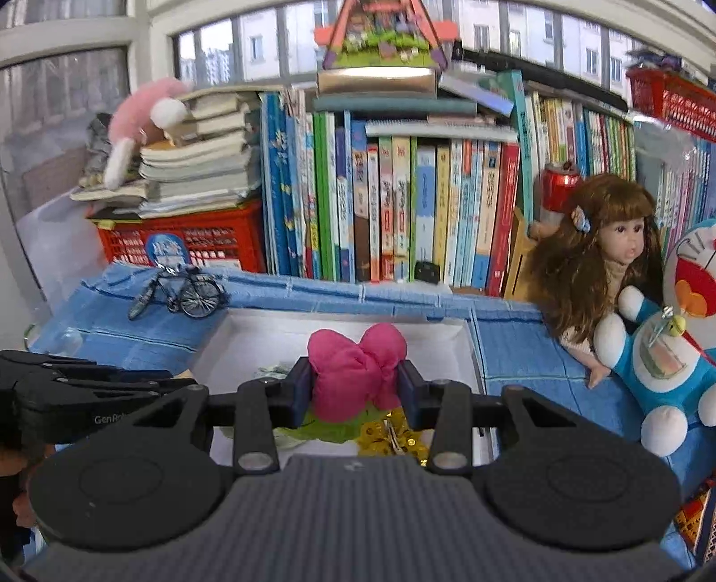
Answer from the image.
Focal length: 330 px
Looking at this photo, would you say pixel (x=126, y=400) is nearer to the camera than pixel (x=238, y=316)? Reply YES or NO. YES.
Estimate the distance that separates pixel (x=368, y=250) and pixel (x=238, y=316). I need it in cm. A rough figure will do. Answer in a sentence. I get 22 centimetres.
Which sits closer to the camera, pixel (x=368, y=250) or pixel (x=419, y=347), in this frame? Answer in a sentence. Pixel (x=419, y=347) is closer.
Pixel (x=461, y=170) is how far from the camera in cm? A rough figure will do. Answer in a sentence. That's 42 centimetres.
